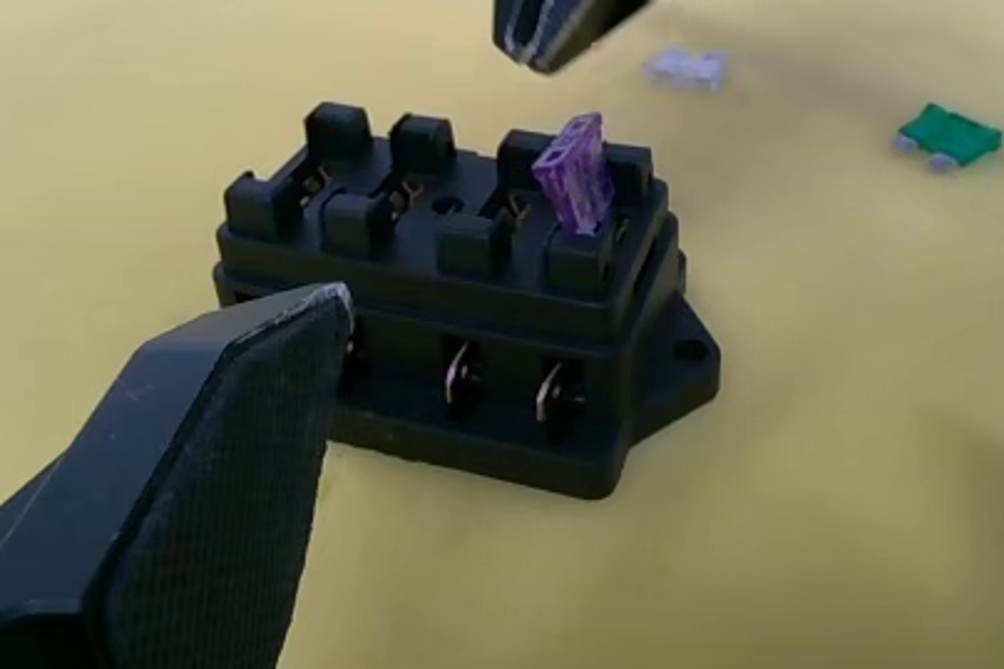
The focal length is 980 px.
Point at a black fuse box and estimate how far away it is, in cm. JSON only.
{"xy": [453, 302], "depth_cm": 13.7}
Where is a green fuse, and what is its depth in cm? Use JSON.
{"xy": [953, 135], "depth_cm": 21.1}
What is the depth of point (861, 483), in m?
0.14
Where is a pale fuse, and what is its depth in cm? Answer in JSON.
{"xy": [687, 68], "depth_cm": 24.1}
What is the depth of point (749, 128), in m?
0.22
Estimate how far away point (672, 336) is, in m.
0.15
